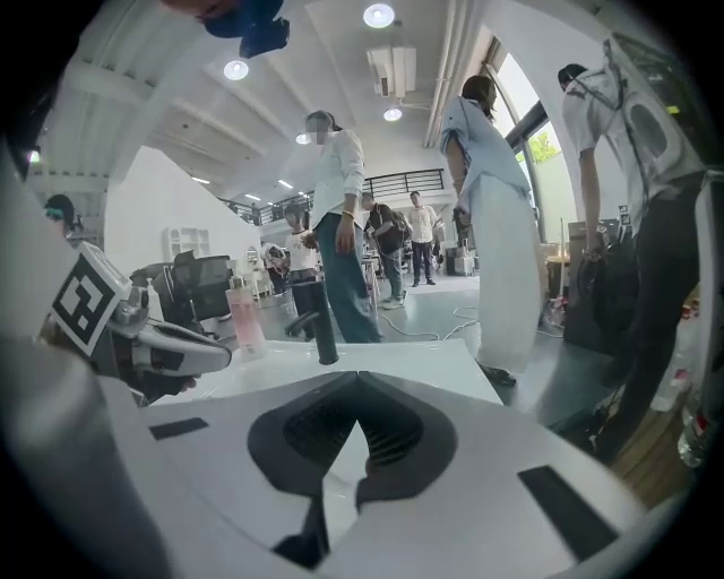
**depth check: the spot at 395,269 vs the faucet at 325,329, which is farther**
I think the spot at 395,269.

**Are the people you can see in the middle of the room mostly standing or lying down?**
Mostly standing

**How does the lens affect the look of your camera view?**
The view has strong fisheye distortion, with dark, rounded corners.

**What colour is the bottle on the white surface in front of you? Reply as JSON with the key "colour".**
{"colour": "pink"}

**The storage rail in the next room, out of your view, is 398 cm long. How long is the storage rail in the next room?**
398 cm

